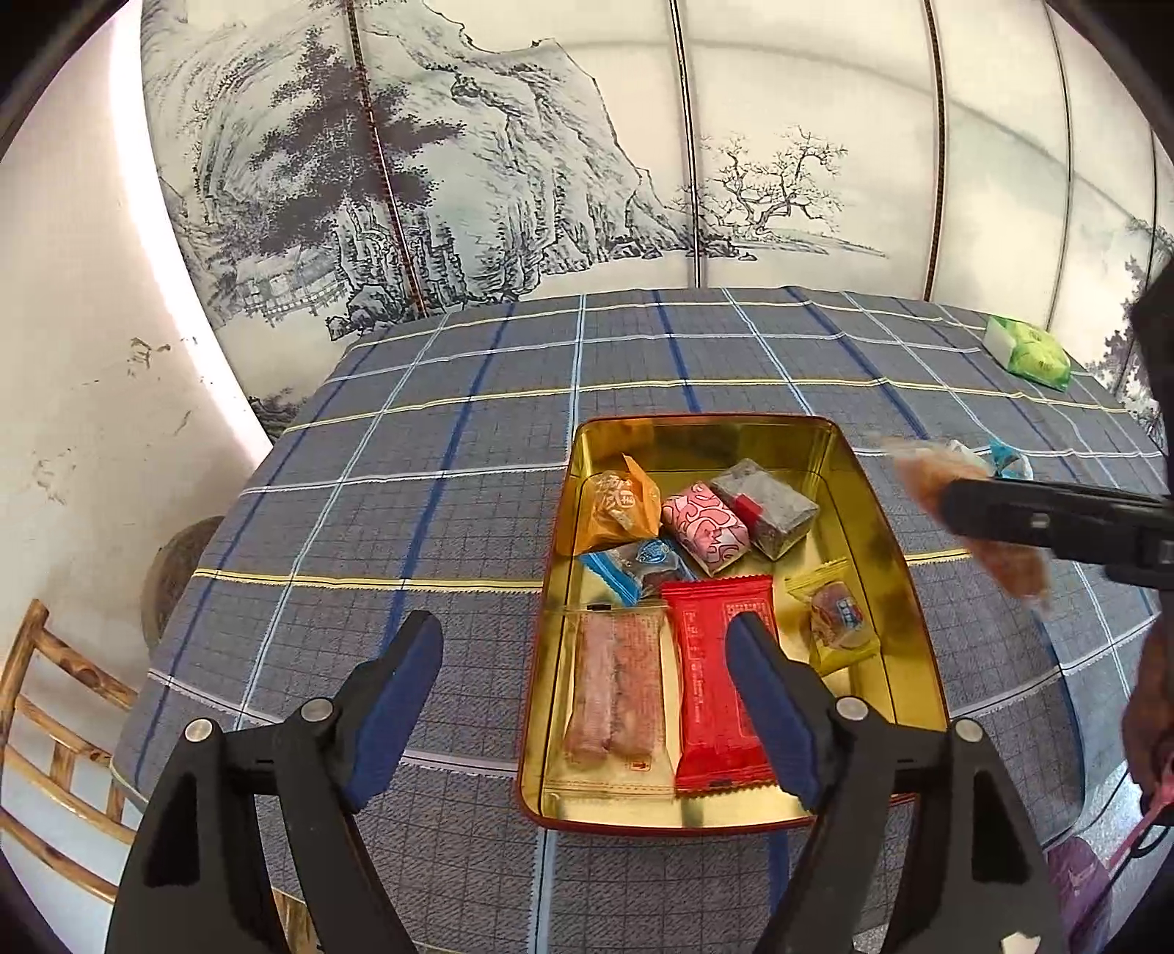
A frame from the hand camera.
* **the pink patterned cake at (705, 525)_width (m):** 0.035
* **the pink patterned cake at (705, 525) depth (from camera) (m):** 0.249
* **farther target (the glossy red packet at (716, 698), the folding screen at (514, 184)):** folding screen
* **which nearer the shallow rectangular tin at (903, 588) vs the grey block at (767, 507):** shallow rectangular tin
